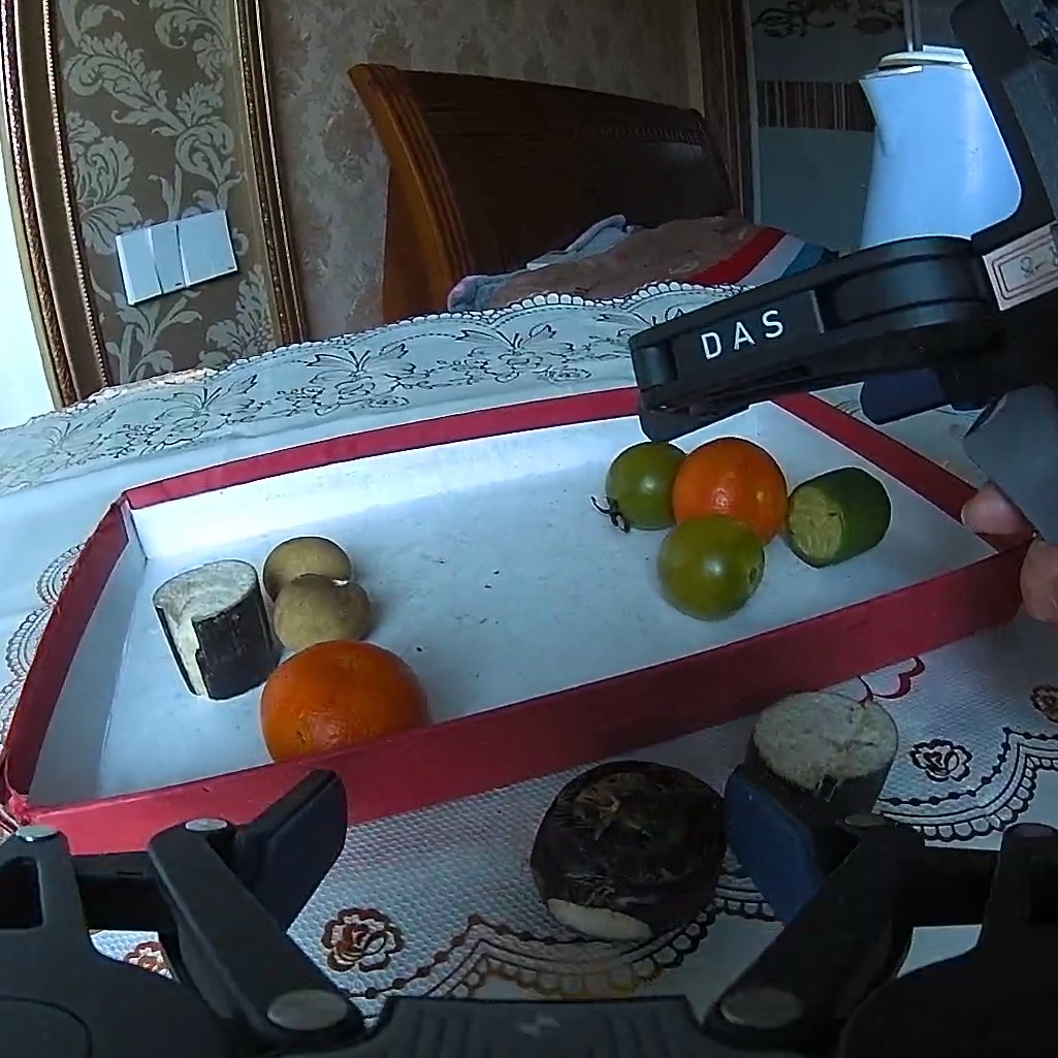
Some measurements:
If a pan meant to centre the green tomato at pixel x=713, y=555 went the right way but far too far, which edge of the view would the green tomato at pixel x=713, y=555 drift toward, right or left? left
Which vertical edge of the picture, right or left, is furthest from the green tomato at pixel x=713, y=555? left
